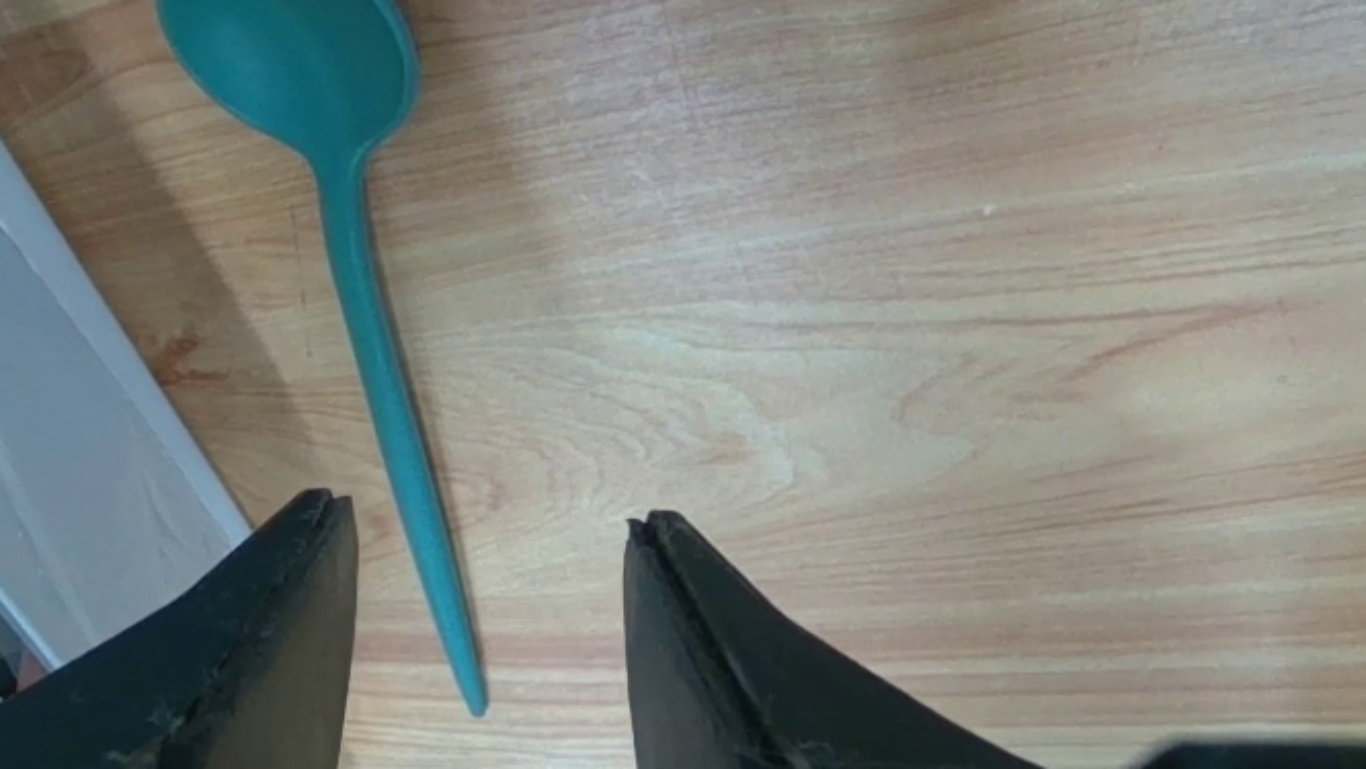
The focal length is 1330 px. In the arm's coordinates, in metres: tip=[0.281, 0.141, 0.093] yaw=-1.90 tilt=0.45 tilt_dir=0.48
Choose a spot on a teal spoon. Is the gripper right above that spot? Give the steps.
Teal spoon: pixel (286, 25)
Going straight down, the gripper lands at: (655, 213)
Gap right in the picture ≈ -0.056 m
Gap up in the picture ≈ 0.031 m
Picture right, in the arm's axes = (cos(yaw), sin(yaw)) = (cos(-1.90), sin(-1.90)) = (-0.323, -0.946)
Picture up, in the arm's axes = (-sin(yaw), cos(yaw)) = (0.946, -0.323)
Move = gap right * picture right + gap up * picture up = -0.056 * (-0.323, -0.946) + 0.031 * (0.946, -0.323) = (0.047, 0.043) m
Target = tip + move = (0.281, 0.141) + (0.047, 0.043) = (0.328, 0.184) m
Distance to move = sqrt(0.047^2 + 0.043^2) = 0.064 m
Lined up (within 0.02 m)? 0.064 >= 0.02, so no
